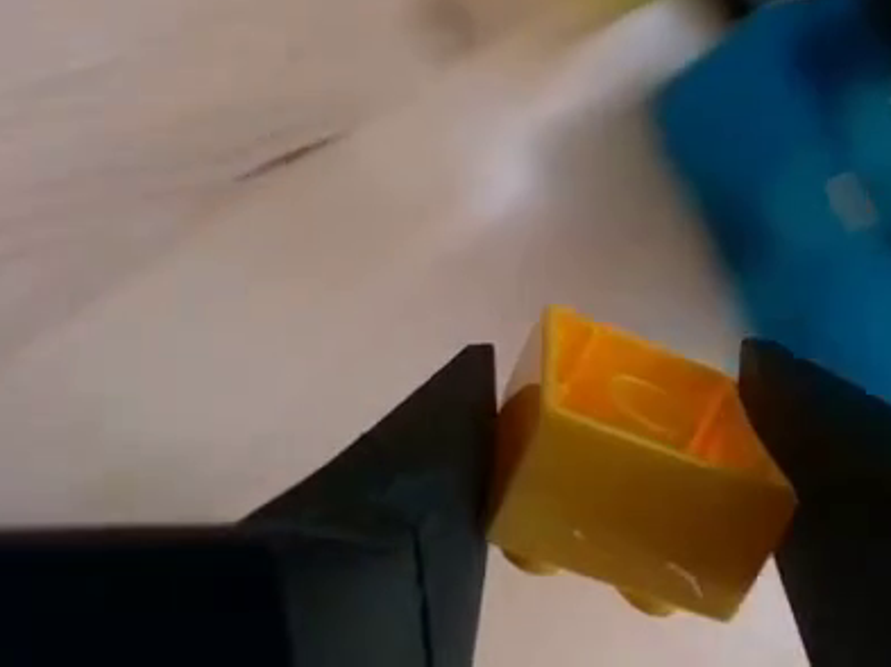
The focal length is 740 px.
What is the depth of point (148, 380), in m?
0.164
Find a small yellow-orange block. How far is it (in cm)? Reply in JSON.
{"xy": [626, 463], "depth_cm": 7.9}
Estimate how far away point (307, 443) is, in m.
0.183
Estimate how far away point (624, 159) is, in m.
0.311
